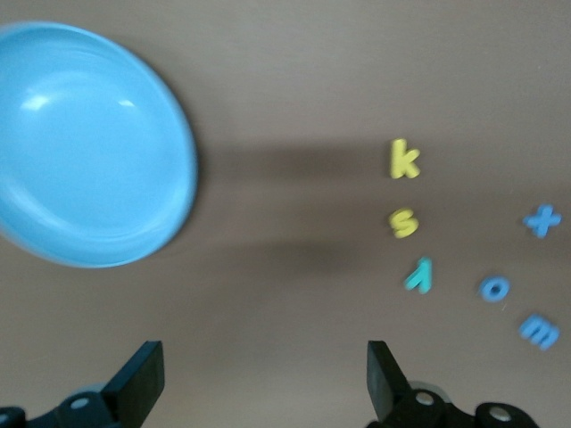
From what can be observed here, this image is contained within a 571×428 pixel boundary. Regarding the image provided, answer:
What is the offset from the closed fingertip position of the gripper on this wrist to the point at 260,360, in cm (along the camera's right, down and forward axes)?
(-1.9, 9.4, 21.2)

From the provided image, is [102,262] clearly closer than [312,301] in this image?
Yes

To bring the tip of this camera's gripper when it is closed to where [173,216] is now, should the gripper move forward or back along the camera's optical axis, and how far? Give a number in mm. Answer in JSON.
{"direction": "forward", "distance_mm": 136}

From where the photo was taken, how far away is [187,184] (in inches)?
11.29

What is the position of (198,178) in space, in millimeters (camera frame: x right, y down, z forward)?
(-81, -35, 310)

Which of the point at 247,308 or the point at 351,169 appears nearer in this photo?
the point at 351,169

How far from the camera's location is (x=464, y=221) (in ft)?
1.061

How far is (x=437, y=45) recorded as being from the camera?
0.900ft

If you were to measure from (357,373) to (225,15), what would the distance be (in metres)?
0.371

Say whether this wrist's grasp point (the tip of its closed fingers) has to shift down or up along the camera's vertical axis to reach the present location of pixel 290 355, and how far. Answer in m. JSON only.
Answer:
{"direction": "down", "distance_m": 0.087}

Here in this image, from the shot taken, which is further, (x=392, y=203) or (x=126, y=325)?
(x=126, y=325)

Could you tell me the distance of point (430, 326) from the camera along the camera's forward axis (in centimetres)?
36.1

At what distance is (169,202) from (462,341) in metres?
0.332

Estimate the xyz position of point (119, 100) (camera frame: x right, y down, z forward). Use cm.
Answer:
(-13.8, -9.6, 28.0)

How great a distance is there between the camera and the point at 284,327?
362 mm

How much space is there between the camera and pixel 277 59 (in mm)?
278

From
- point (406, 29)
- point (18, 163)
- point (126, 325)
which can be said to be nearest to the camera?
point (406, 29)

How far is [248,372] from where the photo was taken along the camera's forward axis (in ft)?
1.250

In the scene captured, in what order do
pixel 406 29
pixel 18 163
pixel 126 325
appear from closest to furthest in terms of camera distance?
pixel 406 29 → pixel 18 163 → pixel 126 325

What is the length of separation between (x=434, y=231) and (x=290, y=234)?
0.136m

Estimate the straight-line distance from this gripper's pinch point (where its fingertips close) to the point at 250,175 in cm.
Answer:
17.8

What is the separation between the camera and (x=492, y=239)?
1.079ft

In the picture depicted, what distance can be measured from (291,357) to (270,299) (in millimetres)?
75

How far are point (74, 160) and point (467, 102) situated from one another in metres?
0.340

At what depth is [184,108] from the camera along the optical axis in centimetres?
29.0

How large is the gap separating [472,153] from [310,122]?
14.6 centimetres

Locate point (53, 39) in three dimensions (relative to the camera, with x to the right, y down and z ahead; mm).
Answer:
(-177, -134, 258)
